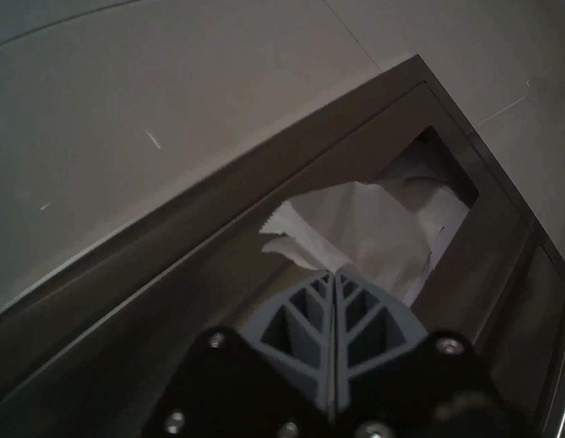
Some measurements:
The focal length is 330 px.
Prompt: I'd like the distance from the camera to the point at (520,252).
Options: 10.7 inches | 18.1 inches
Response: 10.7 inches

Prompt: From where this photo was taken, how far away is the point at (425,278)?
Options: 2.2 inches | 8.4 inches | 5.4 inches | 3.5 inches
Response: 8.4 inches

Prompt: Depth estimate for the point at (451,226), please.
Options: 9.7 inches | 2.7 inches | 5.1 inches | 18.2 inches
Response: 9.7 inches

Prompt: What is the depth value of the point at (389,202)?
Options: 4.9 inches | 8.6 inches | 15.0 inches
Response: 8.6 inches

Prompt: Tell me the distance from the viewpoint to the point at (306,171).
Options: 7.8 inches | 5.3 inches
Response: 7.8 inches

